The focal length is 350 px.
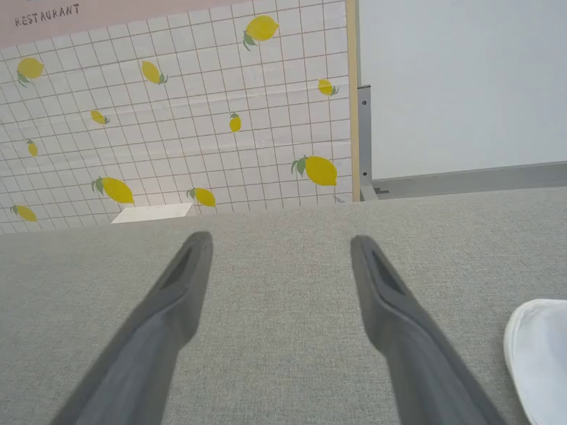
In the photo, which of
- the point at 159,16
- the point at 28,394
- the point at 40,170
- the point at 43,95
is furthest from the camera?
the point at 40,170

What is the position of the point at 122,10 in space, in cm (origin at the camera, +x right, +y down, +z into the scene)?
(-34.3, -43.3, 72.4)

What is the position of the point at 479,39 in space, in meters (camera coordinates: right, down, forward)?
(0.478, -0.421, 0.857)

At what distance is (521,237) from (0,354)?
0.46 metres

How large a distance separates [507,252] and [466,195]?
4.72 inches

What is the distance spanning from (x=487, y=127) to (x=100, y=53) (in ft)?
3.26

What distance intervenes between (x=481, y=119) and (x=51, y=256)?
101.9 cm

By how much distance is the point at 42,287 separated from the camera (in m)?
0.34

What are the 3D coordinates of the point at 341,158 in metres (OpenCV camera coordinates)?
(0.141, -0.131, 0.856)

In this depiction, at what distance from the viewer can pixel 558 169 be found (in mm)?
1002

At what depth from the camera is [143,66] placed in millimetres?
780

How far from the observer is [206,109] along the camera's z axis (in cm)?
82.1

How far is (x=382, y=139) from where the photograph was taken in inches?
39.19

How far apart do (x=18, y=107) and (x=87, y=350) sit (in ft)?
2.85

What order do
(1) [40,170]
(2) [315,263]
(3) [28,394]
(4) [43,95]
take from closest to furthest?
(3) [28,394] < (2) [315,263] < (4) [43,95] < (1) [40,170]

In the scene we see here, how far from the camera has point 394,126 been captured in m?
0.97

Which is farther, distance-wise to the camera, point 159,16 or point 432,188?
point 432,188

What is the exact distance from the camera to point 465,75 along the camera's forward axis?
900mm

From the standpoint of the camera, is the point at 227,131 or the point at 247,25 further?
the point at 227,131

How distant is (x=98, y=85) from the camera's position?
807mm

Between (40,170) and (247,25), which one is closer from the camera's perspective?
(247,25)

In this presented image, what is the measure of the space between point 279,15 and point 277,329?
0.67 meters

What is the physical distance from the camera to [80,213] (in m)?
0.99
